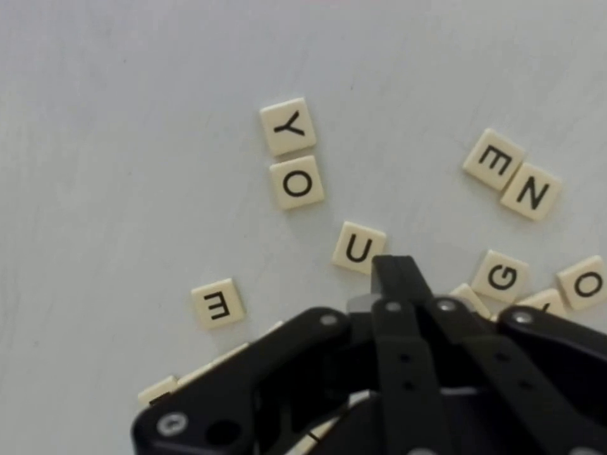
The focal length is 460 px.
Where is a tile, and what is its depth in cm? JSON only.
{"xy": [286, 115], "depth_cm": 18.0}
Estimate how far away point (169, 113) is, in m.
0.183
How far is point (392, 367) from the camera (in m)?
0.095
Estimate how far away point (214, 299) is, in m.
0.196
